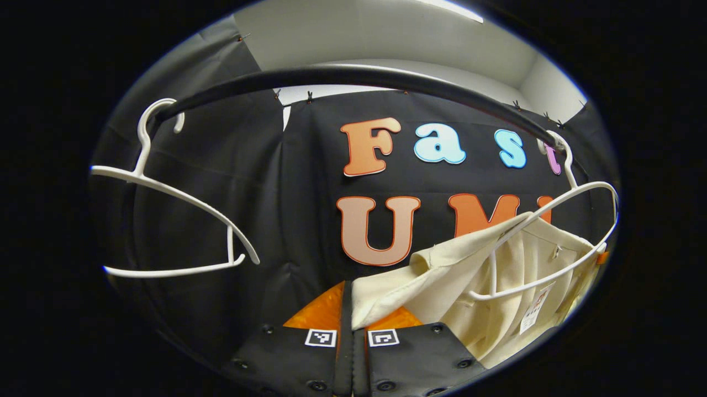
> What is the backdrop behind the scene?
Black fabric with colourful letters
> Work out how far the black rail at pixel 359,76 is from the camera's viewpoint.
Approximately 9.0 cm
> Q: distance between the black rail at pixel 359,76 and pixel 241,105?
Approximately 68.5 cm
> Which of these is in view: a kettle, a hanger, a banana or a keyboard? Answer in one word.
Hanger
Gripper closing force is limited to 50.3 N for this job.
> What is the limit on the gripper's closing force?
The gripper's closing force is limited to 50.3 N.
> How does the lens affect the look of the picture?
Strong fisheye distortion with black edges
